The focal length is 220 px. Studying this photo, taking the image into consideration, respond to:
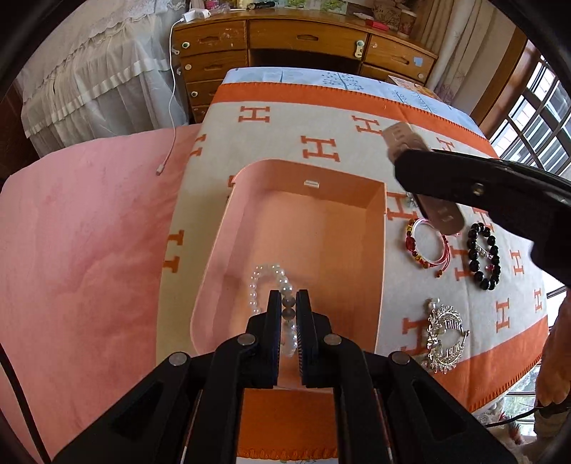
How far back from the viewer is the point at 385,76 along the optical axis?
27.82 inches

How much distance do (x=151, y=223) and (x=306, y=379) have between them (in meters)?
0.388

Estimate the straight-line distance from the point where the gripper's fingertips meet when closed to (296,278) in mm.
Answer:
63

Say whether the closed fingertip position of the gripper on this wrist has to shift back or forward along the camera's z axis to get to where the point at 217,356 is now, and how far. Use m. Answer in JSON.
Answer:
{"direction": "back", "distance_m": 0.063}

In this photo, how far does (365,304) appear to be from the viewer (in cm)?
16.7

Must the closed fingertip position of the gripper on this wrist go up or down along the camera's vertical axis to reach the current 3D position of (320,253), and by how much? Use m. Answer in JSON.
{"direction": "up", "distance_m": 0.025}

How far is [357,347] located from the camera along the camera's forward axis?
0.239 ft

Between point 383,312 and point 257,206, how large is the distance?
0.161m

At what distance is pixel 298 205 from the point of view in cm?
22.1

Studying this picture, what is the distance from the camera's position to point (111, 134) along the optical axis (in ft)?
2.945

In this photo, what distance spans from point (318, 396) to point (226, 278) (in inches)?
5.26

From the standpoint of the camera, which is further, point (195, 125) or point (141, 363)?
point (195, 125)

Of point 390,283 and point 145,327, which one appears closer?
point 390,283

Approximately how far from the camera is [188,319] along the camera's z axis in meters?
0.177

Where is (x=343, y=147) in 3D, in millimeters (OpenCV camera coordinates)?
(77, -125, 263)

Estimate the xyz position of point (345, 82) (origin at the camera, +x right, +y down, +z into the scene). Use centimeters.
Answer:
(12.6, -33.1, 35.3)

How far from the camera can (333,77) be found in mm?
360

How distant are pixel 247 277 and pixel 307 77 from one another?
40.2 centimetres

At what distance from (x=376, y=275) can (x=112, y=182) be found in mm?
550

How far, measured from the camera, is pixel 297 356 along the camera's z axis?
6.43 inches

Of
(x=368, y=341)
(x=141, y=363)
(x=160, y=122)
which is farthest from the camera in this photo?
(x=160, y=122)

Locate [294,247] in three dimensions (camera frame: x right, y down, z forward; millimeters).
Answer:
(10, 5, 204)

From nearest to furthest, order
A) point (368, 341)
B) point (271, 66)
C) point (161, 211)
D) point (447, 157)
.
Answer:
point (447, 157), point (368, 341), point (161, 211), point (271, 66)

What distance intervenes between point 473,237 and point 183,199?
0.364 metres

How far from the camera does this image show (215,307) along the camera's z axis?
0.175 metres

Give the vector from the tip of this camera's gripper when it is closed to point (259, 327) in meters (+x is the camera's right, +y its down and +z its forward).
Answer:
(-0.010, 0.001, -0.042)

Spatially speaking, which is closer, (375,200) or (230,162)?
(375,200)
